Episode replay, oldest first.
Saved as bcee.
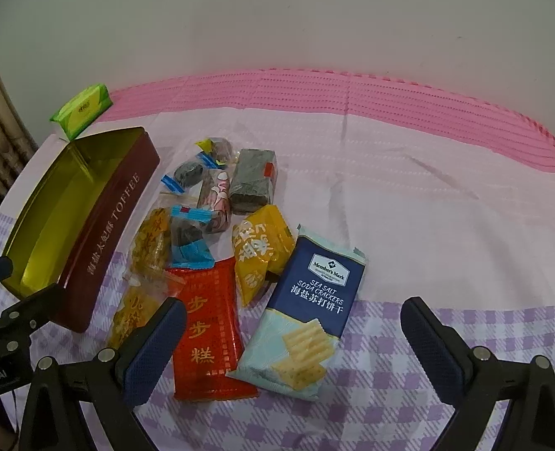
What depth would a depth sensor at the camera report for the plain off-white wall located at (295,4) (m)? about 0.307 metres
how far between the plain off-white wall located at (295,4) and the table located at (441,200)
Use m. about 0.377 metres
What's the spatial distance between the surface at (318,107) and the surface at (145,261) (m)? about 0.292 metres
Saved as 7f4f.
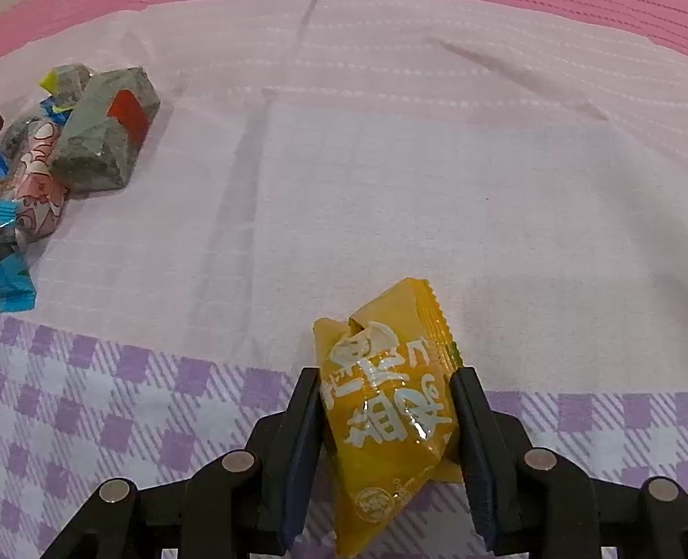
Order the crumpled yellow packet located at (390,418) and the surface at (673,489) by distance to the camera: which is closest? the surface at (673,489)
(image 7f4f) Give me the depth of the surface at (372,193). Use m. about 0.157 metres
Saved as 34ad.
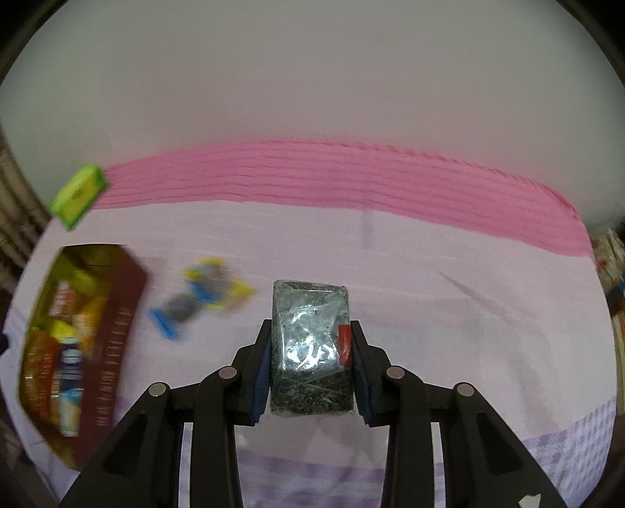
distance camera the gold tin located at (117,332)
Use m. about 0.165 metres
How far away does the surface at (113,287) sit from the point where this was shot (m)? about 0.165 metres
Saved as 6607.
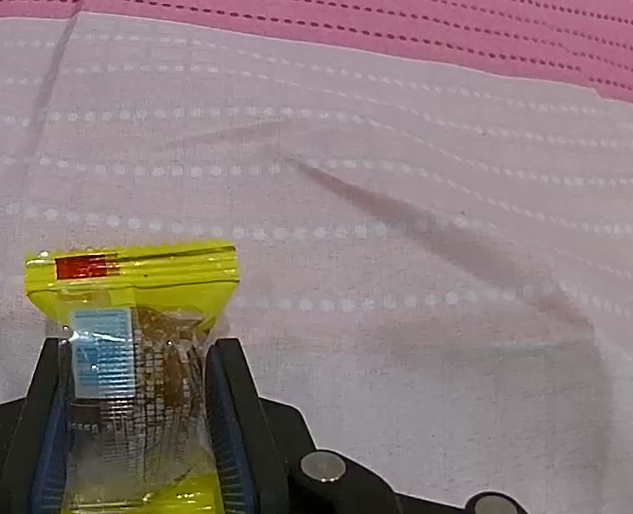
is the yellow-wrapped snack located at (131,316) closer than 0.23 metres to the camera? yes
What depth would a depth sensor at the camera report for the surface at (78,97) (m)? about 0.167 metres
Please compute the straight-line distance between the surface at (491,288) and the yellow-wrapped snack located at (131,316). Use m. about 0.100 metres
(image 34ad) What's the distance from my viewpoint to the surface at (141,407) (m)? about 0.053 metres
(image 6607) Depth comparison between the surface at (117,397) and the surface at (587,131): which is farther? the surface at (587,131)
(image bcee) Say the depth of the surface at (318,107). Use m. about 0.331 metres
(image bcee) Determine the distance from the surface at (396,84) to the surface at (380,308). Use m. about 0.372 metres
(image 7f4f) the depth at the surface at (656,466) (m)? about 0.103 metres
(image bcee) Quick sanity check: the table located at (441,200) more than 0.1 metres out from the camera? yes
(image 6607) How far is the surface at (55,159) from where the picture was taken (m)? about 0.151 metres
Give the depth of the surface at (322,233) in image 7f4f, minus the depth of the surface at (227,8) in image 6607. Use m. -0.063 metres
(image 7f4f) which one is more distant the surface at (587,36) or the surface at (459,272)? the surface at (587,36)
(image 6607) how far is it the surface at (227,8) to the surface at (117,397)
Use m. about 0.169 metres
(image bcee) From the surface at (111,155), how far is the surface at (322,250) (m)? about 0.323 metres
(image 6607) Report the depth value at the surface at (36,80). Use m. about 0.169 metres
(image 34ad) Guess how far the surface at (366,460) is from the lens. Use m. about 0.125 metres
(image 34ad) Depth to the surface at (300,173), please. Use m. about 0.296 metres
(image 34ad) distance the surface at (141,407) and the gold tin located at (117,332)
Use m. about 0.170 metres
